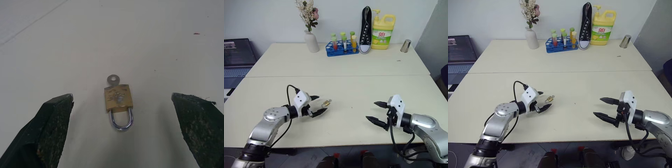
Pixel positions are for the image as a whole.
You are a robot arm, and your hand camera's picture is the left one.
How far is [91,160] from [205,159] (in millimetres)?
75

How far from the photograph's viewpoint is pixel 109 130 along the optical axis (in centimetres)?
12.0

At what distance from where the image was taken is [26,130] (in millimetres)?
61

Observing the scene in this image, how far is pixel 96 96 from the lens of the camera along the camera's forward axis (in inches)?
5.49

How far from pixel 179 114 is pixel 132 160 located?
0.048m

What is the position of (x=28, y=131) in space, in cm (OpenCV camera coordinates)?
(-3.5, 2.0, 6.1)

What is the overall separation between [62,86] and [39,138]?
9.6 centimetres

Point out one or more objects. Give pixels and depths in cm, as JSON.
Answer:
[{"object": "brass padlock", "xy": [118, 99], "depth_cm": 12.6}, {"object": "key", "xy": [113, 79], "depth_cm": 15.0}]

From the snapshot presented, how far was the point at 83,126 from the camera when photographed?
4.88 inches

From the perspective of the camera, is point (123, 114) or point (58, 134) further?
point (123, 114)

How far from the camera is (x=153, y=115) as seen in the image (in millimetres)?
121

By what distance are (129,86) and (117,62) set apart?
3.4 cm

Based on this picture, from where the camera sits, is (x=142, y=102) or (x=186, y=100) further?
(x=142, y=102)

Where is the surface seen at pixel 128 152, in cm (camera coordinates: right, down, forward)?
(1.3, 5.2, 10.9)

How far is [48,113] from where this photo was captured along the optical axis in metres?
0.068

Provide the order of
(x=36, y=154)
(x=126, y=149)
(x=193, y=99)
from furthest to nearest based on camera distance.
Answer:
1. (x=126, y=149)
2. (x=193, y=99)
3. (x=36, y=154)

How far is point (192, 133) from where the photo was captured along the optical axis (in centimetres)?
7.7

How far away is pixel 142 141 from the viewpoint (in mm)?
111
